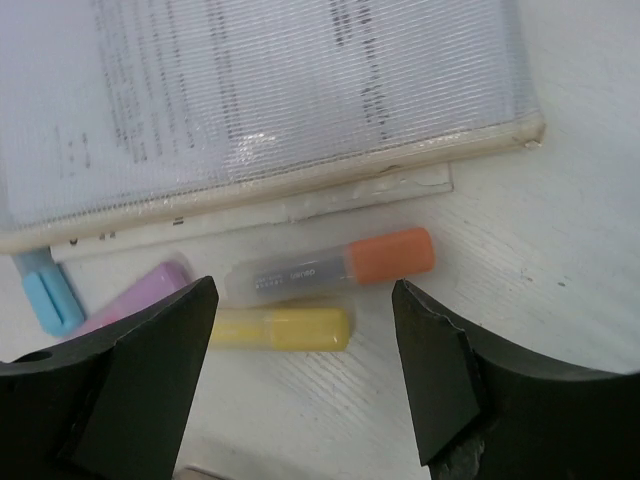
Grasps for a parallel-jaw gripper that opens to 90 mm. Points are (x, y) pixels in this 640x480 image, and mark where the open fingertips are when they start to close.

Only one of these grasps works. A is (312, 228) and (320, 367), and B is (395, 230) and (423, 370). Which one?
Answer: A

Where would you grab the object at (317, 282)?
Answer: [[302, 233], [330, 366]]

